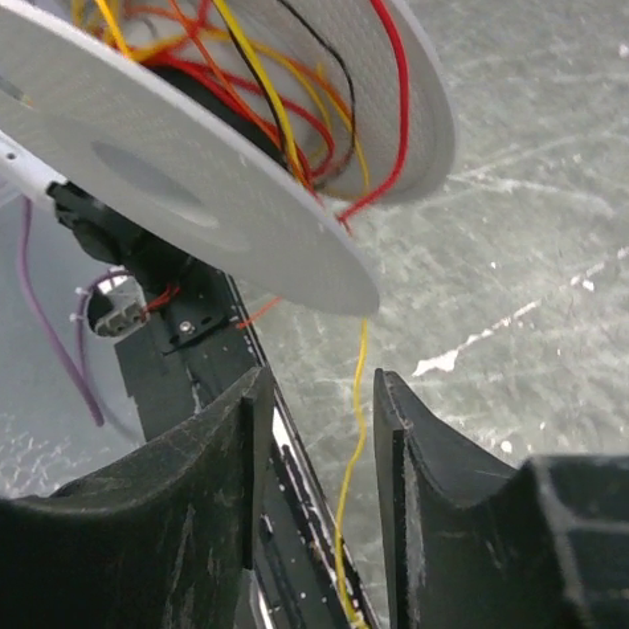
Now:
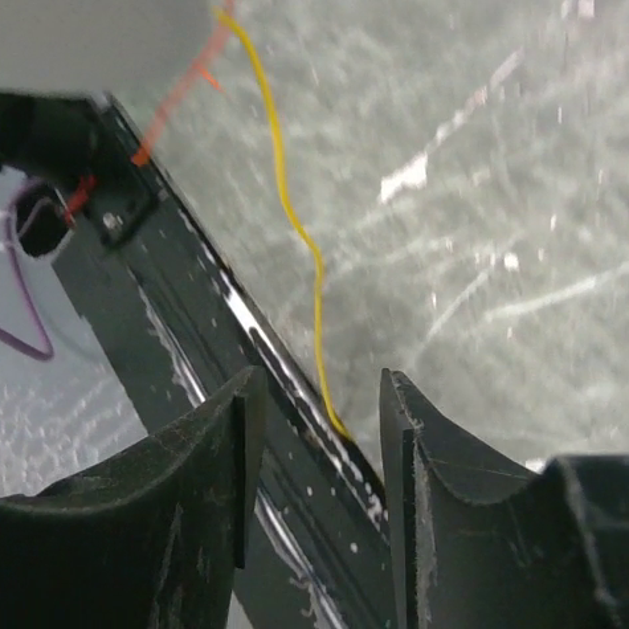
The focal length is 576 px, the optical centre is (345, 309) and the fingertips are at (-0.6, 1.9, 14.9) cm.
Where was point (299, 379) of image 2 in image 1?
[317, 496]
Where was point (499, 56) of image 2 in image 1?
[523, 300]
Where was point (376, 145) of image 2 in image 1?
[421, 333]
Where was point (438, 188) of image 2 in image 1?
[462, 378]
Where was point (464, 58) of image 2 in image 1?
[498, 292]
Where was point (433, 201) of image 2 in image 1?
[456, 387]
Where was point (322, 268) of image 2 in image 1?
[358, 413]
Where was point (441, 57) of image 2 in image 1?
[482, 287]
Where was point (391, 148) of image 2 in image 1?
[432, 339]
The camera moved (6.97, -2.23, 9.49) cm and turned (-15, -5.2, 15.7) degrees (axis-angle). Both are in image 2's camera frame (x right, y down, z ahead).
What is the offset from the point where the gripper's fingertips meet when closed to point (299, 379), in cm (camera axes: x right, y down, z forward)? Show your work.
In image 1: (317, 496)
Lens distortion: small
With the camera's turn undone = (317, 496) rotated by (15, 5.2, -15.7) degrees = (398, 335)
Shift in x = 398 − 299 = 99 px
Pixels from centre = 398 − 345 = 53 px
Depth = (focal length × move right − pixels from centre × move ahead) / shift = (576 × 6.97 − 53 × 9.49) / 99 = (4014.72 − 502.97) / 99 = 3511.75 / 99 = 35.5 cm
Right of the camera = (x − centre x) × depth / focal length = (299 − 345) × 35.5 / 576 = -2.8 cm
Down from the camera = (y − centre y) × depth / focal length = (379 − 309) × 35.5 / 576 = 4.3 cm
Offset = (right, down, depth) − fingertips = (-2.8, 4.3, 35.5) − (-0.6, 1.9, 14.9) = (-2.2, 2.4, 20.6) cm
Would the fingertips close on that exact spot? no
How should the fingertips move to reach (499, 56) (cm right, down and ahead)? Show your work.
In image 1: (523, 300)
Lens distortion: small
With the camera's turn undone = (523, 300) rotated by (15, 5.2, -15.7) degrees = (561, 83)
Shift in x = 561 − 499 = 62 px
Pixels from centre = 561 − 345 = 216 px
Depth = (focal length × move right − pixels from centre × move ahead) / shift = (576 × 6.97 − 216 × 9.49) / 62 = (4014.72 − 2049.84) / 62 = 1964.88 / 62 = 31.7 cm
Right of the camera = (x − centre x) × depth / focal length = (499 − 345) × 31.7 / 576 = 8.5 cm
Down from the camera = (y − centre y) × depth / focal length = (56 − 309) × 31.7 / 576 = -13.9 cm
Offset = (right, down, depth) − fingertips = (8.5, -13.9, 31.7) − (-0.6, 1.9, 14.9) = (9.1, -15.8, 16.8) cm
Would the fingertips close on that exact spot? no
